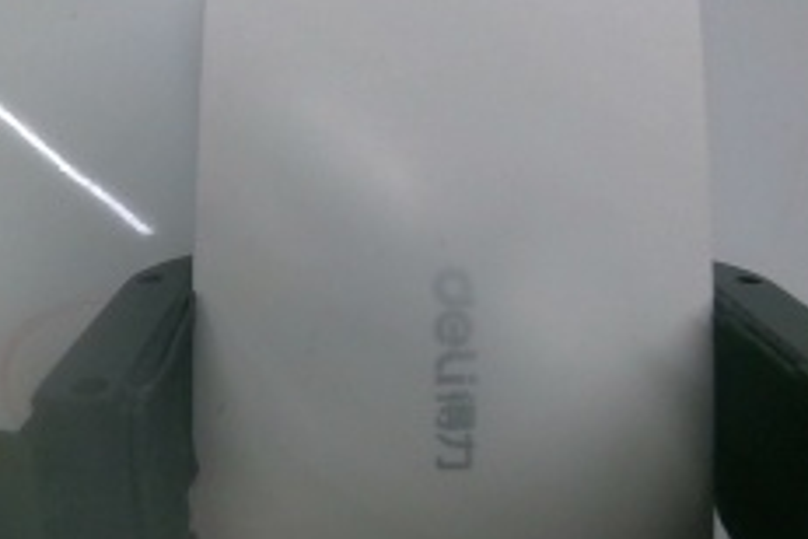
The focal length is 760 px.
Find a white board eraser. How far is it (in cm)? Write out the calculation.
Position in the image: (449, 502)
Endpoints: (197, 264), (708, 264)
Size in pixels = 708 − 197 = 511 px
Actual size ≈ 5.9 cm
Distance = focal length × actual size ÷ size in pixels = 760 × 5.9 ÷ 511 = 8.8 cm
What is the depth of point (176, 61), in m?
0.105
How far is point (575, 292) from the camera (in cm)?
8.6
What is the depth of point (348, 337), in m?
0.086
